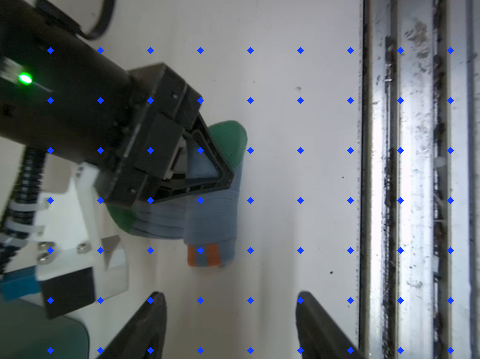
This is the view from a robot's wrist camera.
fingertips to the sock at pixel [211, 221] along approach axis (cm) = 8.3
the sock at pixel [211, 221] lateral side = left
